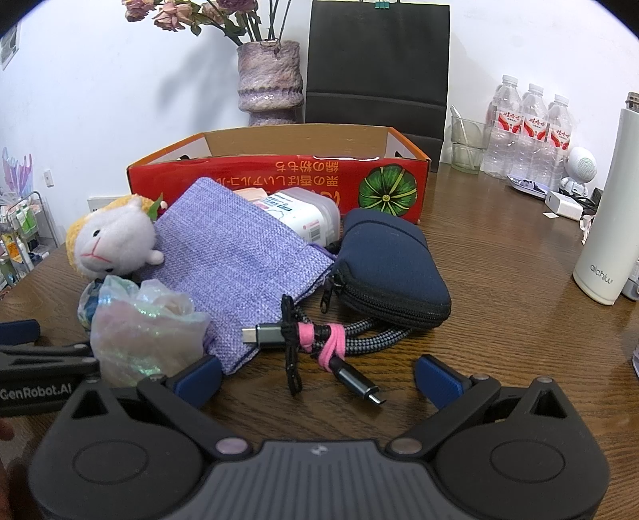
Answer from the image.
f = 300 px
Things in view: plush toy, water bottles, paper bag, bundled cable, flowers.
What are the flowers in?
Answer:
A textured vase
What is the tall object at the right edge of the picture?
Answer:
It is a white drink bottle.
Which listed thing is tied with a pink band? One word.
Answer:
Cable
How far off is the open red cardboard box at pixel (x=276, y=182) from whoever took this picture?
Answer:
About 0.270 m
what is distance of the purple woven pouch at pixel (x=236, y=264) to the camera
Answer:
About 0.179 m
